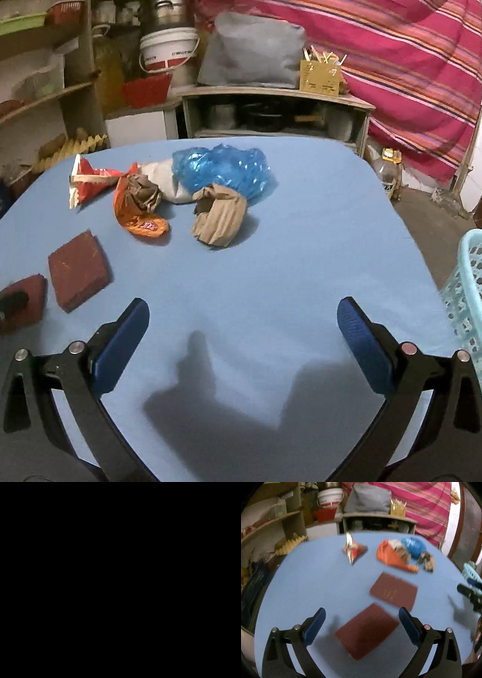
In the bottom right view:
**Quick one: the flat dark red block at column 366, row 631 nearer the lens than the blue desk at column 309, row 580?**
Yes.

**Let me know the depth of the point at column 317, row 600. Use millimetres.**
167mm.

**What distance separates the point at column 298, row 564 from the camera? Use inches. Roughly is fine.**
10in.

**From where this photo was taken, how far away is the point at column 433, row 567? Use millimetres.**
202mm.

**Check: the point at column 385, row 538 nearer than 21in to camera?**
Yes.

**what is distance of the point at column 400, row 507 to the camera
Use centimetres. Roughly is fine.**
64cm.

